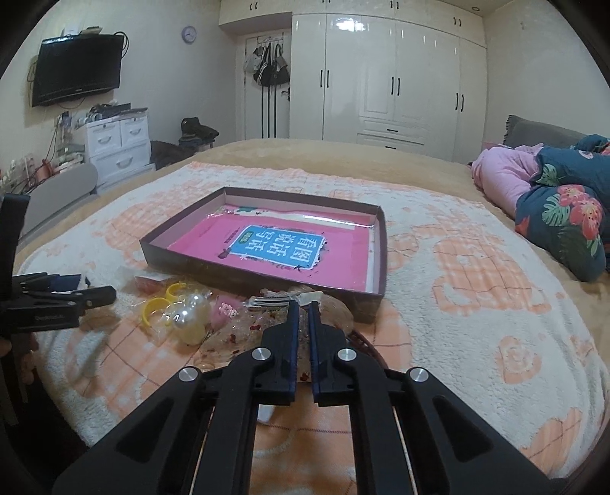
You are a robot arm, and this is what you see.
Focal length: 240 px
In this photo, of the spot at 473,360 and the spot at 333,399, the more distant one is the spot at 473,360.
The spot at 160,128 lies at a distance from the spot at 333,399 of about 252cm.
Of the spot at 229,195 and the spot at 225,100, the one farther from the camera is the spot at 225,100.
Along the camera's viewing axis, the spot at 341,70 is 202cm out.
The distance between the lens and the spot at 389,365 is 17cm.
The estimated distance from the spot at 341,70 to the spot at 473,360 is 284cm.
Relative to the camera, the spot at 160,128 sits at a depth of 175cm.
